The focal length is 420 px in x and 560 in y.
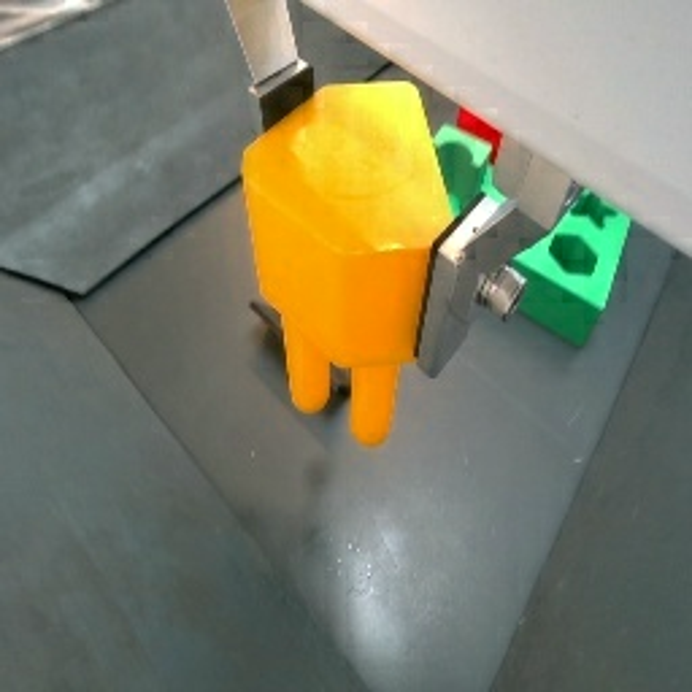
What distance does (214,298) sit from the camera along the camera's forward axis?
48.8 cm

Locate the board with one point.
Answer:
[571, 271]

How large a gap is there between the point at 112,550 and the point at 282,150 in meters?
0.24

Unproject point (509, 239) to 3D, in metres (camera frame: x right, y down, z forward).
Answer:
(0.041, -0.019, 0.100)

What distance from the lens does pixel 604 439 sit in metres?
0.40

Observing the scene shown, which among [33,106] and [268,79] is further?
[33,106]

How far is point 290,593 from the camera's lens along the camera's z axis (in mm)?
329

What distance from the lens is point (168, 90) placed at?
54.3 centimetres

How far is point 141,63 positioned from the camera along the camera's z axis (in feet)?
1.73

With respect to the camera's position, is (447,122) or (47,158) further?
(447,122)

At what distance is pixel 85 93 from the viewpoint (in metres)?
0.49

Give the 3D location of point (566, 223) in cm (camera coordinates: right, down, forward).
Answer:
(26.3, -10.6, 48.2)

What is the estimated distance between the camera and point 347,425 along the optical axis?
414 mm

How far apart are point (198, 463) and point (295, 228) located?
0.31m

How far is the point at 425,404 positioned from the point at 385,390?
0.27m

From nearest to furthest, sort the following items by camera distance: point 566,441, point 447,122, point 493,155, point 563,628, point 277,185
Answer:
point 277,185 → point 563,628 → point 566,441 → point 493,155 → point 447,122

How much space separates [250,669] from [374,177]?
245 millimetres

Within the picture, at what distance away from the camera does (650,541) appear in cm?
30.6
